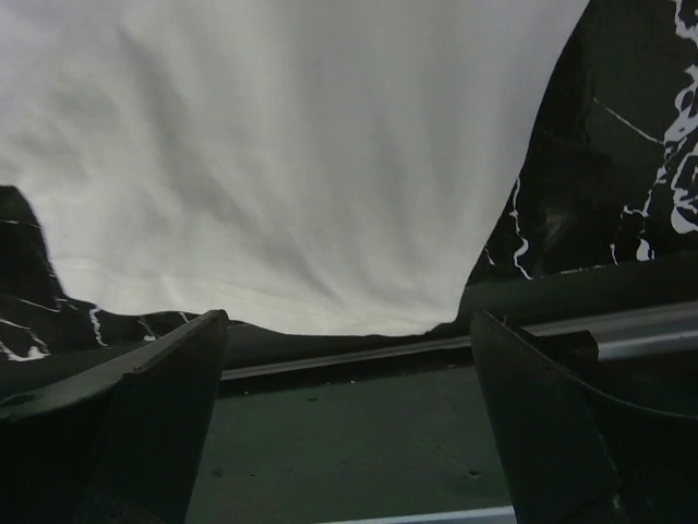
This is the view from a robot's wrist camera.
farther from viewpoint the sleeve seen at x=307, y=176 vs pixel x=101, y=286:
pixel x=101, y=286
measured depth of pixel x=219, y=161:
16.2 cm
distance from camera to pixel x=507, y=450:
11.6 cm
